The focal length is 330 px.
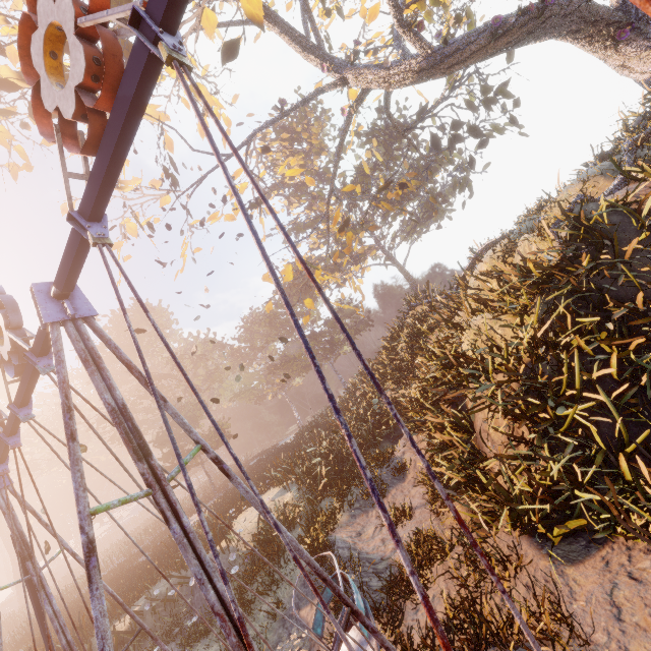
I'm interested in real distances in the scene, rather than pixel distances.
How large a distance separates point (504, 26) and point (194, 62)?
47.1 feet

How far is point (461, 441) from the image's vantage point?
6.98 metres

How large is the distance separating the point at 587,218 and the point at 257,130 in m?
12.4

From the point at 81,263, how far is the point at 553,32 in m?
15.3

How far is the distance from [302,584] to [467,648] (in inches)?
213

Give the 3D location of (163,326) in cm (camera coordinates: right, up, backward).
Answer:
(-2201, -7, -4416)

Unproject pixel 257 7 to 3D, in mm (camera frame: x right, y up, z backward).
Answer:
(-1945, 9140, -9359)

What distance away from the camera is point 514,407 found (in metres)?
5.86

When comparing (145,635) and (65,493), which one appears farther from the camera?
(65,493)

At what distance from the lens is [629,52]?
11.2 m

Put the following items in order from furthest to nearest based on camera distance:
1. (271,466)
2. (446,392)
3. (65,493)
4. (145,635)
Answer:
1. (65,493)
2. (271,466)
3. (145,635)
4. (446,392)

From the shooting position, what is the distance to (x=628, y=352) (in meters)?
5.41

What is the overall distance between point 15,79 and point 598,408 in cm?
2154

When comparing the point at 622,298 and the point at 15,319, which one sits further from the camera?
the point at 622,298

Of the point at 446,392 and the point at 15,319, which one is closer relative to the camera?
the point at 15,319

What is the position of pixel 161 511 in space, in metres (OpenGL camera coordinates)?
(-1.34, -1.52, -2.66)

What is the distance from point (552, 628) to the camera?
13.1ft

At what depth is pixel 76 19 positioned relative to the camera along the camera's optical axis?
6.53 feet

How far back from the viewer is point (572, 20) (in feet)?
34.8

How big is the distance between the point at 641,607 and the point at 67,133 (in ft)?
24.1

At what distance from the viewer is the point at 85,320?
121 inches

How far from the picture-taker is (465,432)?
8031 mm

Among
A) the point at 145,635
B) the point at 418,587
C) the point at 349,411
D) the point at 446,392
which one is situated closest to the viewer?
the point at 418,587
